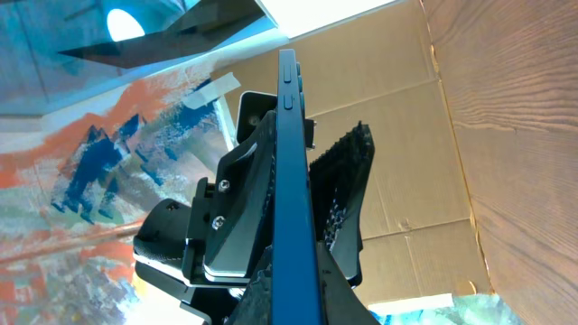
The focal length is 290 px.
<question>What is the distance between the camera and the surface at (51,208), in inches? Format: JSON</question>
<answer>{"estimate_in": 42.0}</answer>
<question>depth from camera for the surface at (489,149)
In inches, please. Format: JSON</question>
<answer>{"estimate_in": 22.6}</answer>
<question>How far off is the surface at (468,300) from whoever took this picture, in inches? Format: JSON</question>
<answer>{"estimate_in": 32.0}</answer>
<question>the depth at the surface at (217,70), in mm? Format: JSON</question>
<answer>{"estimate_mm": 871}</answer>
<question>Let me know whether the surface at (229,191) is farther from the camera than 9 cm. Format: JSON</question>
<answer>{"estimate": true}</answer>
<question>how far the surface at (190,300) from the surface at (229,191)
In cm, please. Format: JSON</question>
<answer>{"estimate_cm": 13.8}</answer>
